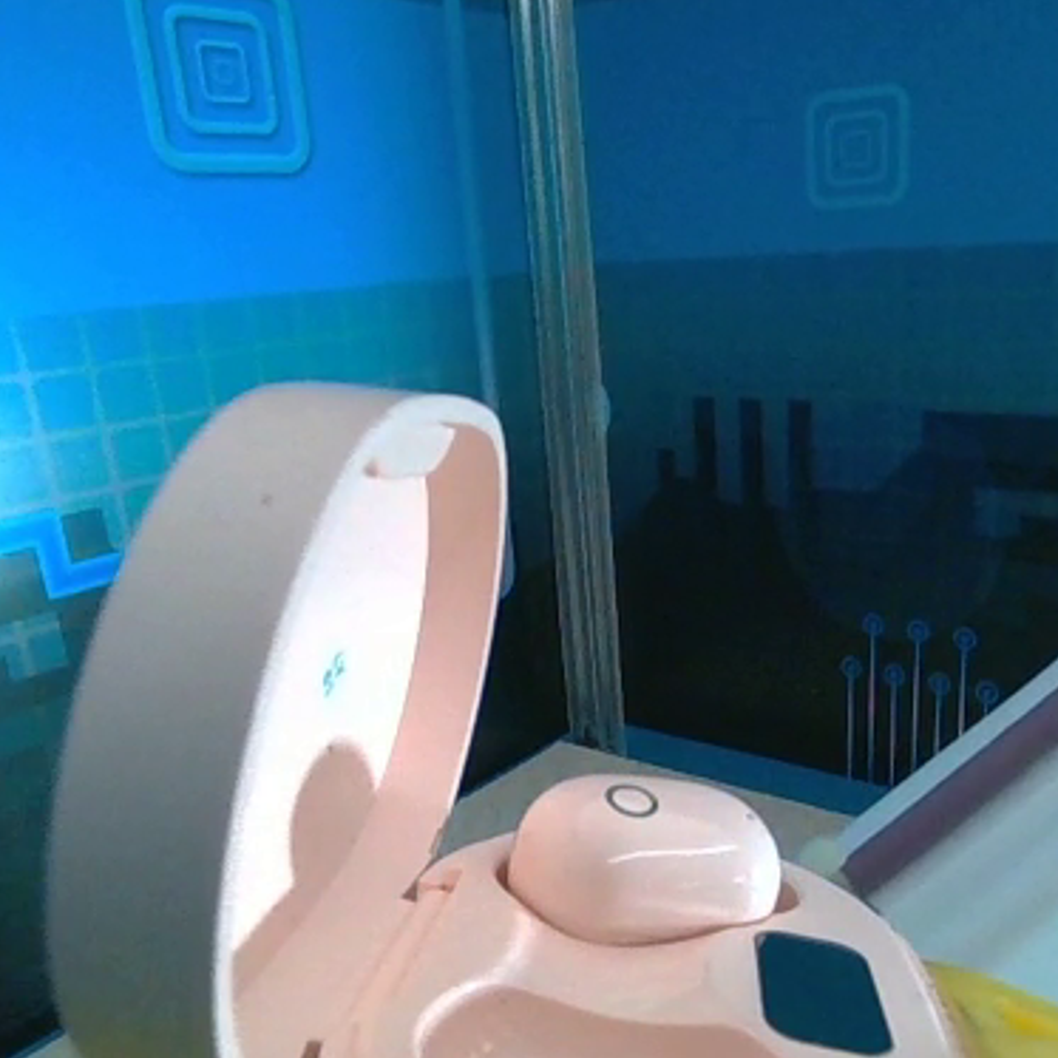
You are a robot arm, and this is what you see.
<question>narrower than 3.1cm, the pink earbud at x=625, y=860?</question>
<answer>Yep.</answer>
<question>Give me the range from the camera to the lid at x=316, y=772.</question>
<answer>Approx. 7.9cm.</answer>
